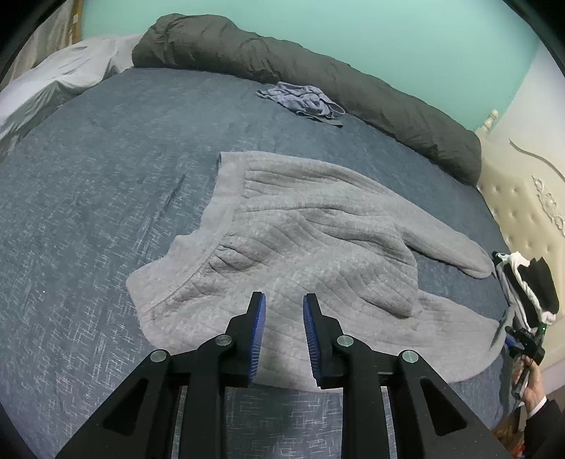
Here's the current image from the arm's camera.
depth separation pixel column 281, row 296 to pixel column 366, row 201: 4.8 inches
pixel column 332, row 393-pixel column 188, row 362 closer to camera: pixel column 188, row 362
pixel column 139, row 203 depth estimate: 9.7 inches
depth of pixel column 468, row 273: 17.4 inches
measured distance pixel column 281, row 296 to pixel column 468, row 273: 22.7 inches
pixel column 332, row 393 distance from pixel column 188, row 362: 8.2 inches
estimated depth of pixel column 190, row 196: 11.2 inches
